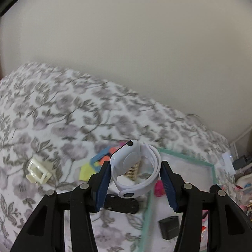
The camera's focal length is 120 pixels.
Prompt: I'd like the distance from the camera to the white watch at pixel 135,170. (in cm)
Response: 26.4 centimetres

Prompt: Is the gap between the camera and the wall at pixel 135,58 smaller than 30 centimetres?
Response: No

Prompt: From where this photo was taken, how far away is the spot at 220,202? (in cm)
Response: 4.4 centimetres

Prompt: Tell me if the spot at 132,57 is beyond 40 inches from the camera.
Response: No

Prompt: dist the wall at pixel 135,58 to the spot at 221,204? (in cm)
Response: 49.4 centimetres

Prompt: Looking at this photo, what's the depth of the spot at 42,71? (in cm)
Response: 43.4 centimetres

